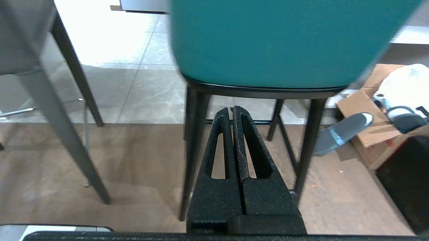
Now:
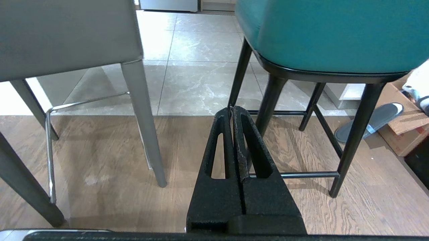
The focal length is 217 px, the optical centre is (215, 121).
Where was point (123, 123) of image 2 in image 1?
[78, 132]
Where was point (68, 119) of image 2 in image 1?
[19, 127]
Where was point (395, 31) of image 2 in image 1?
[311, 42]
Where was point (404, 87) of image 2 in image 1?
[375, 95]
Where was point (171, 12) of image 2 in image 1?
[153, 14]
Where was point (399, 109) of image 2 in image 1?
[368, 120]
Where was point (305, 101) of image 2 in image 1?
hidden
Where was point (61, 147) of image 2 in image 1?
[4, 158]
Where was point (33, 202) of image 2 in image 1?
out of view
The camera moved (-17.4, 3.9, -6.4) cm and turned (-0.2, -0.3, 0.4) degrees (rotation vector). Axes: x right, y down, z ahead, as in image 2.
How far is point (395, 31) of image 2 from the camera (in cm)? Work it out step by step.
Same point in image 1: (311, 42)
Lens distortion: small
Corrected for the turn = (311, 42) rotated by (0.2, 0.3, -0.4) degrees = (312, 40)
Parallax in x = 312 - 395 = -83 px
Pixels from centre = 312 - 215 = 97 px
Depth = (focal length * move right - pixels from centre * move ahead) / parallax = (217 * (-17.4) - 97 * (-6.4)) / (-83) = (-3775.8 - (-620.8)) / (-83) = -3155 / (-83) = 38.0 cm
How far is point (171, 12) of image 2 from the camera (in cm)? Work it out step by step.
Same point in image 1: (153, 14)
Lens distortion: small
Corrected for the turn = (153, 14) rotated by (0.2, 0.3, -0.4) degrees = (153, 14)
Parallax in x = 153 - 171 = -18 px
Pixels from centre = 153 - 215 = -62 px
Depth = (focal length * move right - pixels from centre * move ahead) / parallax = (217 * (-17.4) - (-62) * (-6.4)) / (-18) = (-3775.8 - 396.8) / (-18) = -4172.6 / (-18) = 231.8 cm
